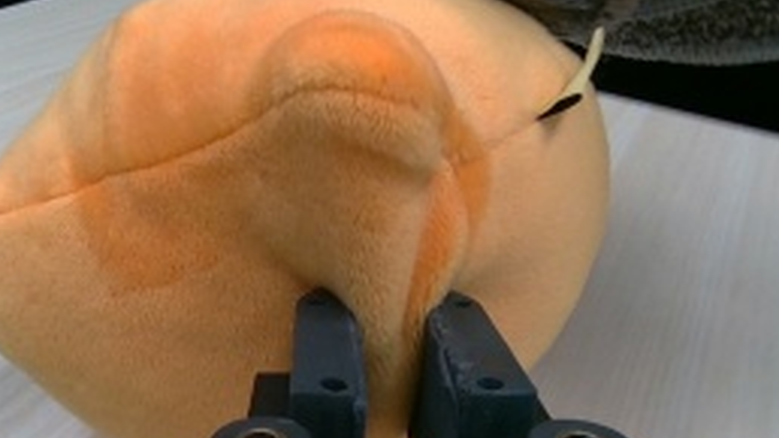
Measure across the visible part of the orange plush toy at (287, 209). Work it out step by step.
Real size ≈ 7.4 cm
Opposite edges: (117, 22), (418, 352)
Apparent size = √((418 − 117)² + (352 − 22)²) = 447 px
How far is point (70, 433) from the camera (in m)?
0.175
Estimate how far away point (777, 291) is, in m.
0.235
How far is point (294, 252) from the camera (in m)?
0.096
